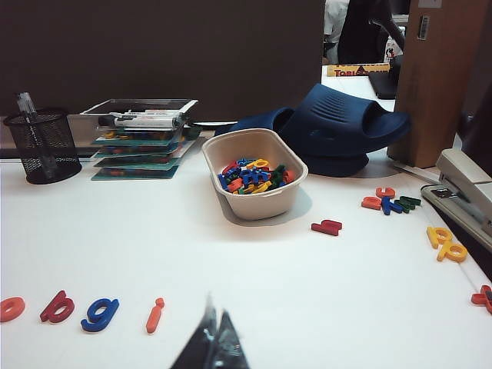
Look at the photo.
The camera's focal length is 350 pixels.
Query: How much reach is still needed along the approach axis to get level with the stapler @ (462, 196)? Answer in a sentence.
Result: The forward distance from the fingertips along the gripper's pointing direction to the stapler @ (462, 196) is 29.8 cm.
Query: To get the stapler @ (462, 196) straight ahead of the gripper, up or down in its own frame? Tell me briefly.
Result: Shift down.
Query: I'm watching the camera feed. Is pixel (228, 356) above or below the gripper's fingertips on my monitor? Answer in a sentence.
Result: In the image, pixel (228, 356) is below the gripper's fingertips.
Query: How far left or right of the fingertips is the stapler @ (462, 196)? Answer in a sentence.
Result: The arm's lateral step to align the jaws with the stapler @ (462, 196) is 25.9 cm to the right.
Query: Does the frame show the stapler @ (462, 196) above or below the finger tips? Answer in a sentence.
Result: In the frame, the stapler @ (462, 196) is above the finger tips.
